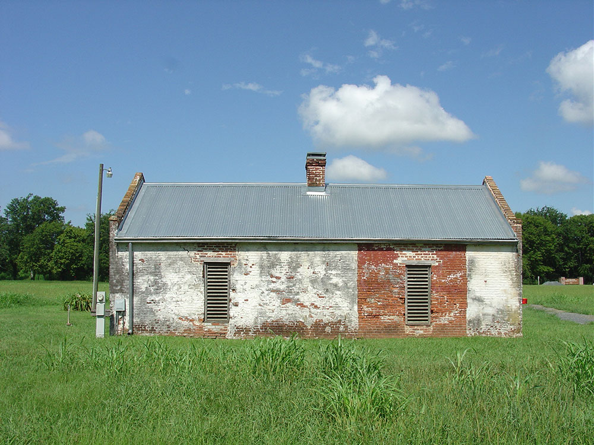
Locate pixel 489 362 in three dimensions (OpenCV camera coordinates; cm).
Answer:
(355, 258, 868)

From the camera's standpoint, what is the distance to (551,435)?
18.8 feet

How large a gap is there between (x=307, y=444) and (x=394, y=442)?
101 cm

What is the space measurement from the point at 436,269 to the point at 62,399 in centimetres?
1167

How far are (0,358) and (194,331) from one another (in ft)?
19.3

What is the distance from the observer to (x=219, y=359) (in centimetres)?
850

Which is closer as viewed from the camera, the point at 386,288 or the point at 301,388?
the point at 301,388

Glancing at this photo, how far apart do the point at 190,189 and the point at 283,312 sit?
252 inches

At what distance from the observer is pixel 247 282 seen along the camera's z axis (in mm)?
15234

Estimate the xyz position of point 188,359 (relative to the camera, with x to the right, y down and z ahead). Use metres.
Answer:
(-1.96, 2.47, 8.47)

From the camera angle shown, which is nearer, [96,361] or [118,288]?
[96,361]

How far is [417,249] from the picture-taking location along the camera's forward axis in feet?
50.9

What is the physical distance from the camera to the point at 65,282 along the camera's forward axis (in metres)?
64.1

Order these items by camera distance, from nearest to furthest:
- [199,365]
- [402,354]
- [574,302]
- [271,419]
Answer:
[271,419] → [199,365] → [402,354] → [574,302]

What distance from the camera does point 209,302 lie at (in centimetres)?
1530

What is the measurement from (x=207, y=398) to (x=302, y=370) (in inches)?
70.1

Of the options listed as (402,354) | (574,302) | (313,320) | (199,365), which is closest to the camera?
(199,365)

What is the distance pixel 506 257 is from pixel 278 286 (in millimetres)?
7590

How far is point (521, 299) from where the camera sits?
50.8 ft

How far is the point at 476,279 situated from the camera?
50.7 ft

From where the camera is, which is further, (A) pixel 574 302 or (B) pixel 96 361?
(A) pixel 574 302

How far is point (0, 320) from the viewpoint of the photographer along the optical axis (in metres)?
19.1

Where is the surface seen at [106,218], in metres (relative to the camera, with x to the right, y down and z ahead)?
(-29.60, -0.69, 73.00)
